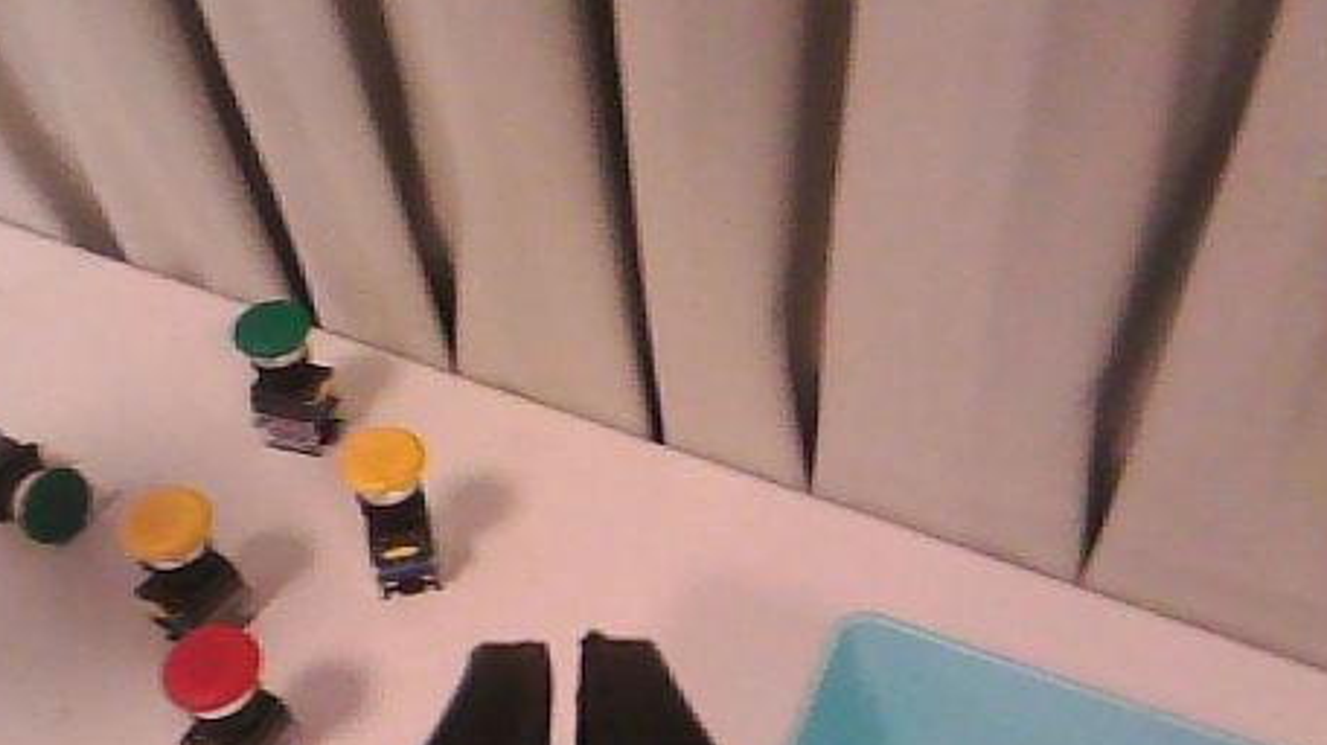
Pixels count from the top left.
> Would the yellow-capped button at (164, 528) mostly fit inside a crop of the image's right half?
no
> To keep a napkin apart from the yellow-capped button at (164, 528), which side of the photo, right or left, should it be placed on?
right
